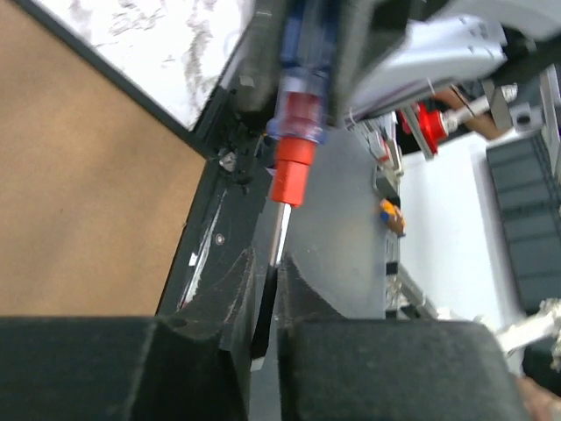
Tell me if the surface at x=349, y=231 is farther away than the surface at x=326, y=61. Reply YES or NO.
YES

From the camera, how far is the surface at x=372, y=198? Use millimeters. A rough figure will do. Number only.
775

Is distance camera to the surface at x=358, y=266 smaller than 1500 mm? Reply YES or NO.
YES

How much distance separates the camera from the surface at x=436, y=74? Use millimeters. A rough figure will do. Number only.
398

